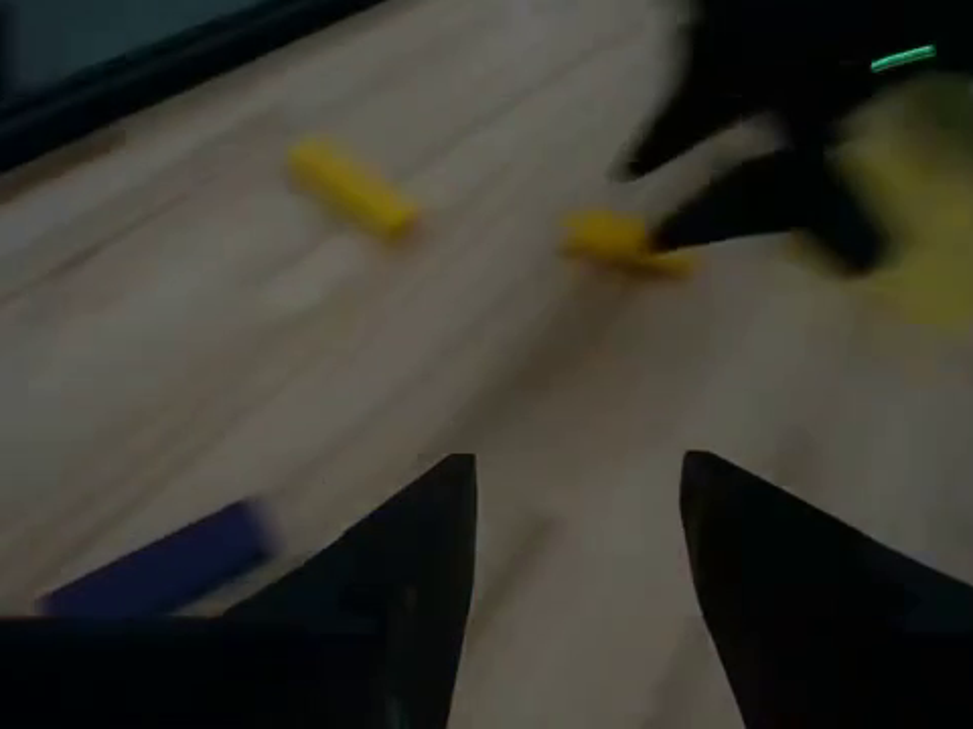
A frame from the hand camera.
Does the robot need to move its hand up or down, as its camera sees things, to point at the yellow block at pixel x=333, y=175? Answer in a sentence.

To line up on the yellow block at pixel x=333, y=175, the camera view shows the gripper should go up.

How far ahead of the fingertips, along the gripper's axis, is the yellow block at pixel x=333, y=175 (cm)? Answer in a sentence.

In the gripper's forward direction, the gap from the tips to the yellow block at pixel x=333, y=175 measures 27.0 centimeters.

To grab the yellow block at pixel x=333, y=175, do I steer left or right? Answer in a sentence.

Measured against the claw, the yellow block at pixel x=333, y=175 lies left.

